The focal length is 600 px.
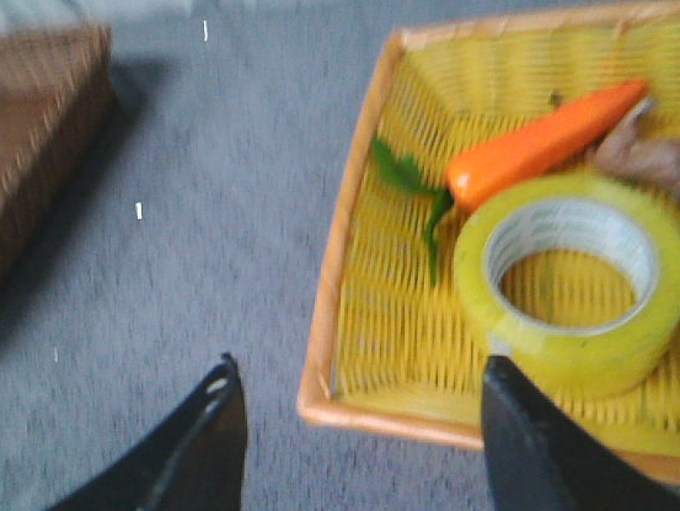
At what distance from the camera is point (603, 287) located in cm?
34.0

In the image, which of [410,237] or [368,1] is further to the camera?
[368,1]

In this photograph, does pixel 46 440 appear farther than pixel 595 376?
Yes

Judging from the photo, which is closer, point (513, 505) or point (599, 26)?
point (513, 505)

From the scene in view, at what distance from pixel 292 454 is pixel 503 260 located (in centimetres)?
16.2

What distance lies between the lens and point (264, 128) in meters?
0.505

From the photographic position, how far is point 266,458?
0.351 m

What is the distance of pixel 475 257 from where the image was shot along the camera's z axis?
0.314 metres

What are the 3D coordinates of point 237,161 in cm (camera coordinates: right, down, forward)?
(-8.4, -7.7, 49.3)

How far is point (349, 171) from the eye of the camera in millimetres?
360

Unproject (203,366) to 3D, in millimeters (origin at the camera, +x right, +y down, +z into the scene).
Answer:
(-89, 72, 397)

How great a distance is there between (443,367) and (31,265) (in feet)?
1.148

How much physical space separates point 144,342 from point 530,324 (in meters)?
0.265

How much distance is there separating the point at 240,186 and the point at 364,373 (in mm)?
217

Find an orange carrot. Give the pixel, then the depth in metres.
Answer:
[545, 140], 0.362 metres

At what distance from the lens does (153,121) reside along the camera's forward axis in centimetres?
55.4

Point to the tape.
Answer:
(576, 278)

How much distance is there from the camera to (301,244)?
42.6 cm

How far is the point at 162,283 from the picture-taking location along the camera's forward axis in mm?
445
